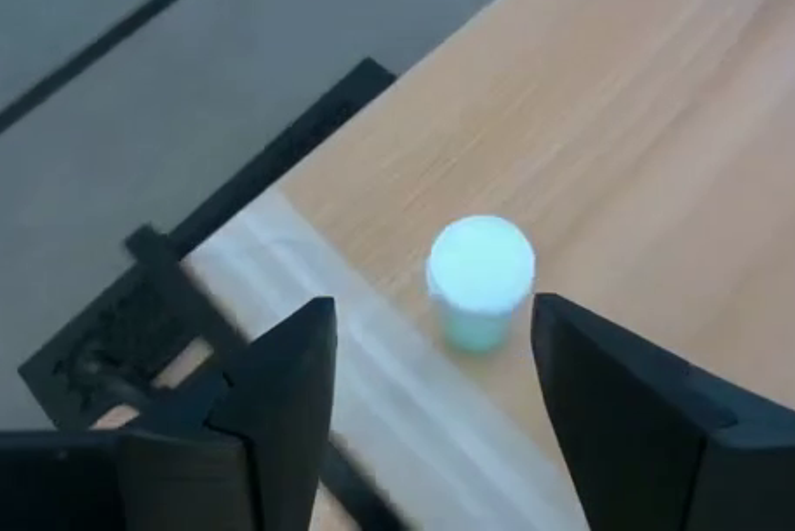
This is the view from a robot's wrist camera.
<question>is the white cap at (482,253) over 0.036 m wide</question>
<answer>no</answer>
<question>From where this photo was taken, how far away is the white cap at (482,253), in meters? No need to be exact. Reply in plain English.</question>
<answer>Approximately 0.14 m.</answer>
